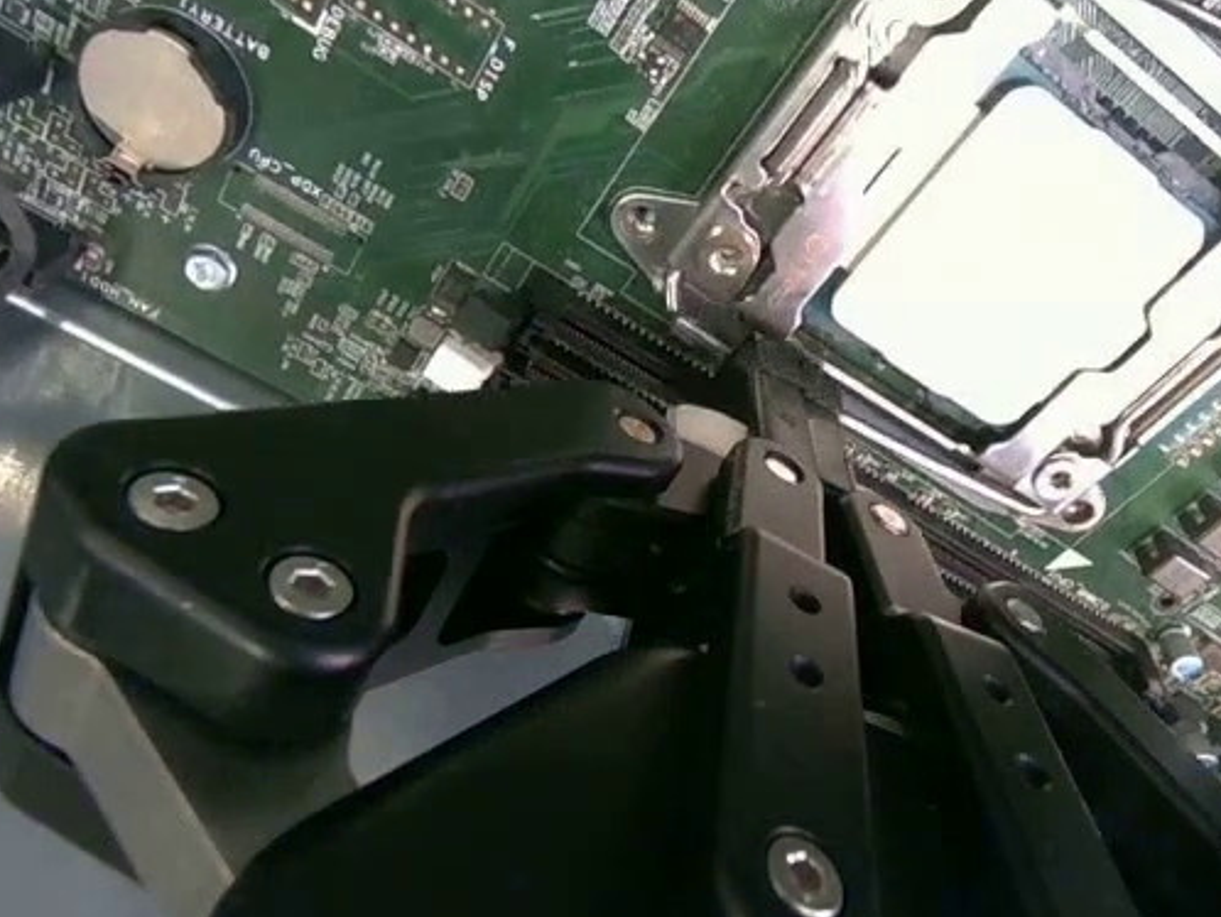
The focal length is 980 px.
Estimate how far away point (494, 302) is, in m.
0.139
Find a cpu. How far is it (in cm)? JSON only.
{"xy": [1026, 239], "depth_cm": 14.0}
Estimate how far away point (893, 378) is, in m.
0.158
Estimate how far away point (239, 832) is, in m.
0.066
